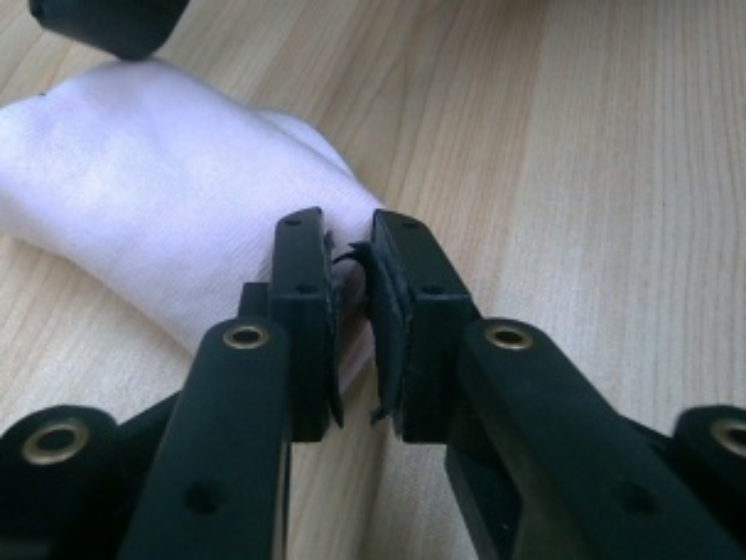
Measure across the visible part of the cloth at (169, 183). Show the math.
Physical size ~ 4.5 cm
Endpoints: (107, 284), (224, 96)
Apparent size = sqrt((224 - 107)**2 + (284 - 96)**2) = 221 px
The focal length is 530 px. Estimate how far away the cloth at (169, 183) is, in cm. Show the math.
Distance = focal length * physical size / apparent size = 530 * 4.5 / 221 = 10.8 cm
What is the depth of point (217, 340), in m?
0.07
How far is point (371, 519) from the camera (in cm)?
9.9
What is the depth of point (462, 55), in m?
0.16
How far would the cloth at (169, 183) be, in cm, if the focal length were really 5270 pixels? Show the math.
Distance = focal length * physical size / apparent size = 5270 * 4.5 / 221 = 107.3 cm
